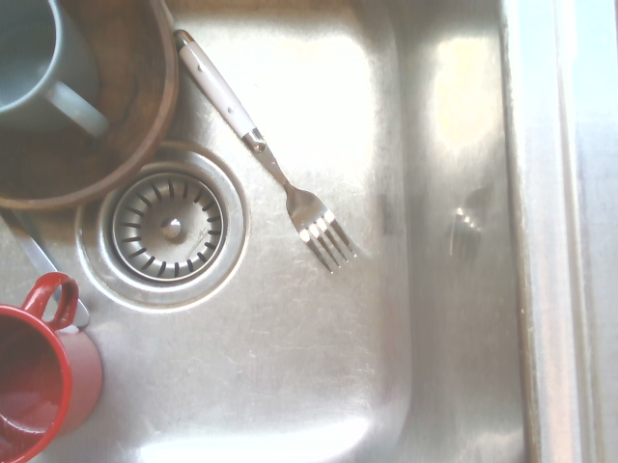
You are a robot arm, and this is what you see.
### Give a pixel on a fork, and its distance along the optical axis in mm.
304,215, 413 millimeters

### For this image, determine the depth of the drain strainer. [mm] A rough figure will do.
428 millimeters

